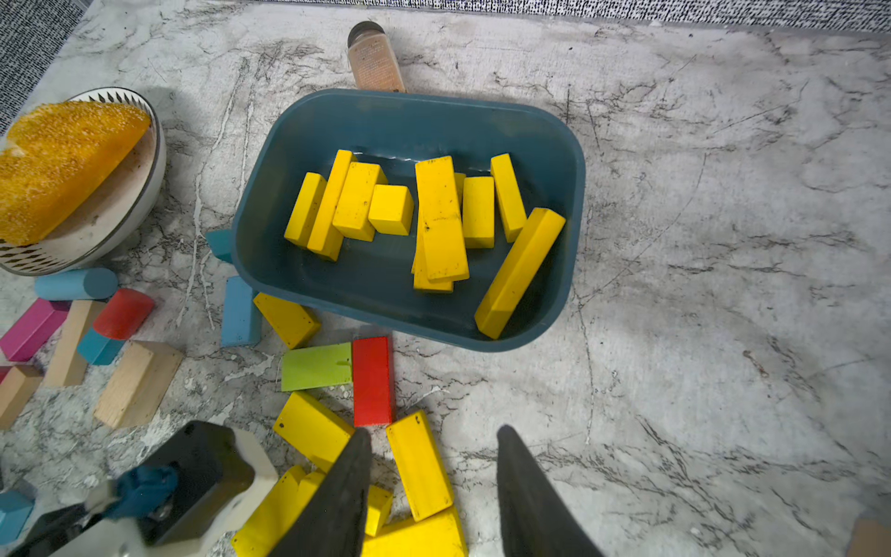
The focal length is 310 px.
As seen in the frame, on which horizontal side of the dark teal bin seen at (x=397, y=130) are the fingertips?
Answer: right
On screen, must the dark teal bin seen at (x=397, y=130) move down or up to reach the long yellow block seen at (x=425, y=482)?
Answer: down
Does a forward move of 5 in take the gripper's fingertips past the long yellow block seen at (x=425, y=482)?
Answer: Yep.
